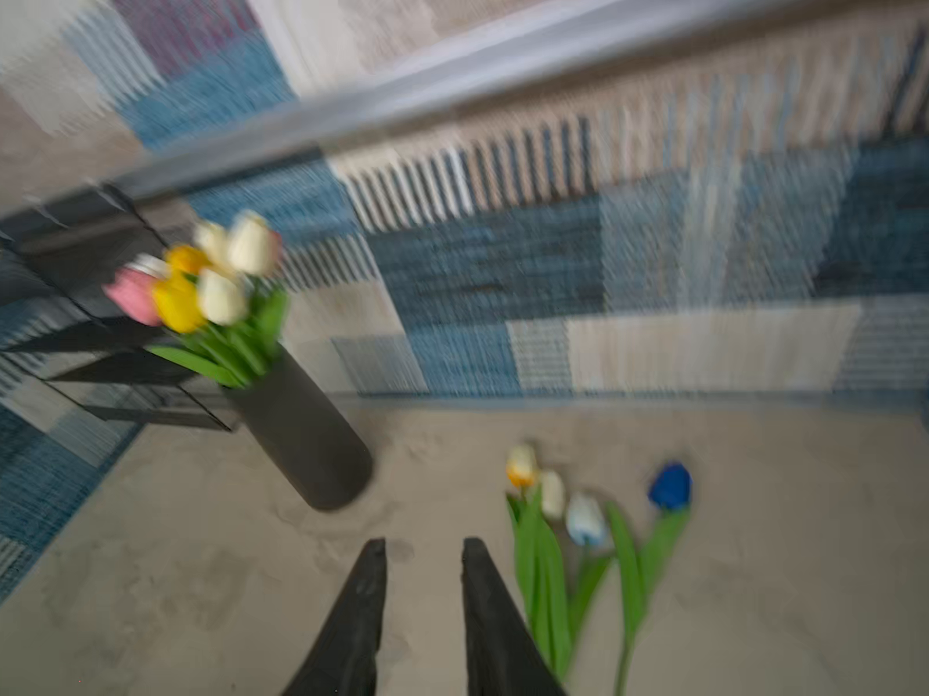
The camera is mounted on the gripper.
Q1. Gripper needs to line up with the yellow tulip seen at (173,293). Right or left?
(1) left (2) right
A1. 1

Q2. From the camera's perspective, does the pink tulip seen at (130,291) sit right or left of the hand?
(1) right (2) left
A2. 2

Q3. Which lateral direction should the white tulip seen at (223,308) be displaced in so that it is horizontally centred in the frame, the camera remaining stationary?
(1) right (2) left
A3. 1

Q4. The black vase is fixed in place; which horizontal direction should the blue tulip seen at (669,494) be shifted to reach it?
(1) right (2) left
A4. 2

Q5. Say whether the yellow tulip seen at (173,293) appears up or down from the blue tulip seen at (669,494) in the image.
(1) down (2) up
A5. 2

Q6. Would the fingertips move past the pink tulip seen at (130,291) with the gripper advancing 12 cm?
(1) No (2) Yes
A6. 1

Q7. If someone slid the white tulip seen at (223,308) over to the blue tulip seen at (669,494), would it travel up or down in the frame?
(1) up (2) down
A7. 2

